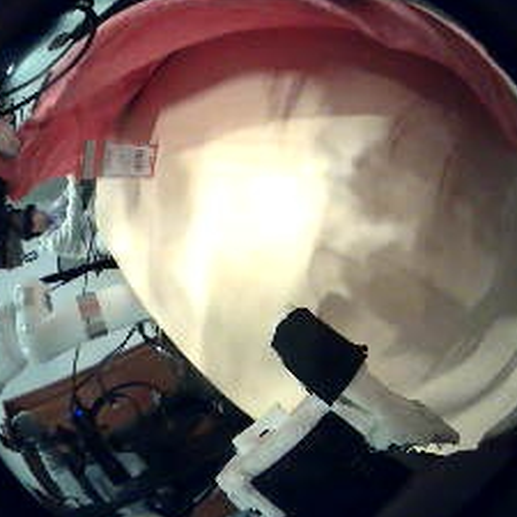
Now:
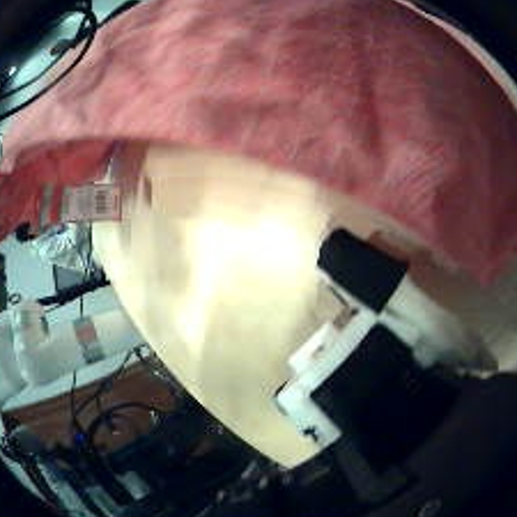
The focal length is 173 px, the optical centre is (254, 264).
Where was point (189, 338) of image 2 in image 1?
[192, 302]
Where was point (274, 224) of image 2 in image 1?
[279, 175]
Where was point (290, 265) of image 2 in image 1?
[294, 214]
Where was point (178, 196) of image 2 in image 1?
[185, 160]
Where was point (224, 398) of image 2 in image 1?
[224, 364]
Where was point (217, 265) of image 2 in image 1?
[222, 221]
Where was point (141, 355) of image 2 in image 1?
[144, 332]
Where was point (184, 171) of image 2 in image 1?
[193, 136]
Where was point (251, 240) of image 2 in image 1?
[256, 192]
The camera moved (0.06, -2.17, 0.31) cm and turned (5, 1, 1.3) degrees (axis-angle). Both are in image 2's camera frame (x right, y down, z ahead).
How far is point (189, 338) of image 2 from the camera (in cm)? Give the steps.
In image 1: (192, 302)
Lens distortion: too large to triangulate
Depth ≈ 16.9 cm
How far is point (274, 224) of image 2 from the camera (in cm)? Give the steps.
In image 1: (279, 175)
Lens distortion: too large to triangulate
Depth ≈ 9.8 cm
